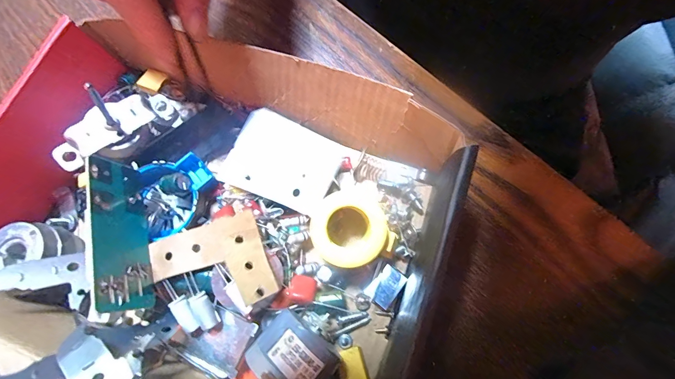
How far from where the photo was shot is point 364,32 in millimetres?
203

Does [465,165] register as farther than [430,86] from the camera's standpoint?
No

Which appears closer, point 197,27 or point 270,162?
point 197,27

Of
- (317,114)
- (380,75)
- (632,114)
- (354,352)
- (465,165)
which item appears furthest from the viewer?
(632,114)

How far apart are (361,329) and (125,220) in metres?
0.12

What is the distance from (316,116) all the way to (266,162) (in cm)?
3.5

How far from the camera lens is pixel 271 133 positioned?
170 millimetres

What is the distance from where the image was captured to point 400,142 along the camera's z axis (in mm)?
164

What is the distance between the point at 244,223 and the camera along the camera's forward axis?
0.15m

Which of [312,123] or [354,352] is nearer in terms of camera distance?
[354,352]

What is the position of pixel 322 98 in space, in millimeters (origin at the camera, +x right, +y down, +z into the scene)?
(-7, -45, 164)

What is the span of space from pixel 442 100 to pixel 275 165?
0.334 feet

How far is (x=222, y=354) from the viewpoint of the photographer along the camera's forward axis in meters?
0.14

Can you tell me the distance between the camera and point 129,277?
13.9cm

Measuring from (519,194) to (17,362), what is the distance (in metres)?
0.22

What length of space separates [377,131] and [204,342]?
0.13 meters

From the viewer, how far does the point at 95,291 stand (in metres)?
0.12

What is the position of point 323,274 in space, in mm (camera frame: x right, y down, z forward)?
(-7, 39, 153)

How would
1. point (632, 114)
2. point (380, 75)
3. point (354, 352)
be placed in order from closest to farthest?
1. point (354, 352)
2. point (380, 75)
3. point (632, 114)

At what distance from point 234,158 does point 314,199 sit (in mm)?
44

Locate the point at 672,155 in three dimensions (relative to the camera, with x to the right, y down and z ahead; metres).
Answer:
(0.424, -0.043, 0.422)

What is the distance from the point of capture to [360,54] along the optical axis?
19.9 centimetres

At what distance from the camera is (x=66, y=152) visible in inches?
6.28
